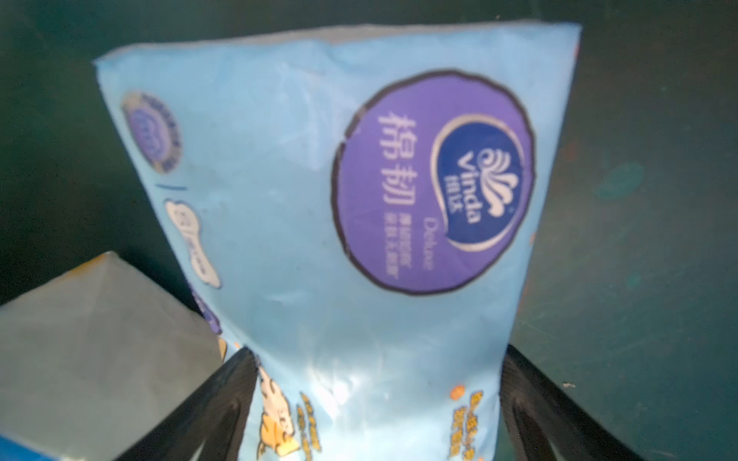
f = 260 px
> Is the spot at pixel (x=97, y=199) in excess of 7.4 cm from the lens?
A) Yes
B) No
A
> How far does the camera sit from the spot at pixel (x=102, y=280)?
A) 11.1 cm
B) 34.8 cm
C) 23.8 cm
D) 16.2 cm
A
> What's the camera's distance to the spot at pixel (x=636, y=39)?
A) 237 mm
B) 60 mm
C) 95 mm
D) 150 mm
C
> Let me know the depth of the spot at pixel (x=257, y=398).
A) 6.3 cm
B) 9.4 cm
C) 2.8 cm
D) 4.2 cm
B
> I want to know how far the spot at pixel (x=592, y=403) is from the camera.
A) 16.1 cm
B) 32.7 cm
A
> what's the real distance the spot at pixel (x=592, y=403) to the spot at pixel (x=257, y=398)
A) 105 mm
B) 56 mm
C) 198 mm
C
